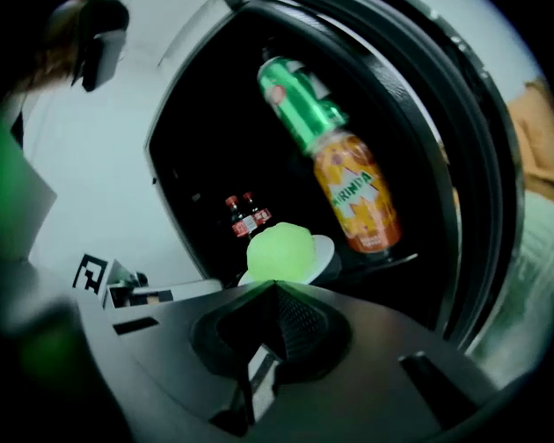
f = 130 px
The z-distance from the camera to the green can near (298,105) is 0.110 m.
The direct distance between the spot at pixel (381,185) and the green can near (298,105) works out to 0.115 m.
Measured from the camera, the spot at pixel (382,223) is 0.110 m away.
